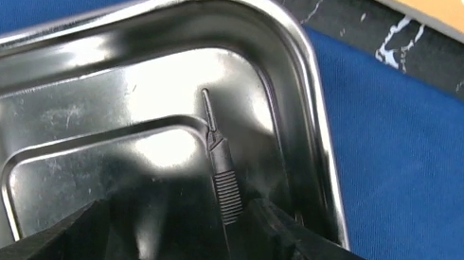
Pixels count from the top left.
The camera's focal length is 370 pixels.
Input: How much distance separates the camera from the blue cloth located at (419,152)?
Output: 14.2 centimeters.
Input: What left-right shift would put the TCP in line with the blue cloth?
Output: 9.3 centimeters to the right.
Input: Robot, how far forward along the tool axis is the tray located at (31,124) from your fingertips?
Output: 2.9 centimeters.
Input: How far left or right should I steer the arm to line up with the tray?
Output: 6.0 centimeters to the left.
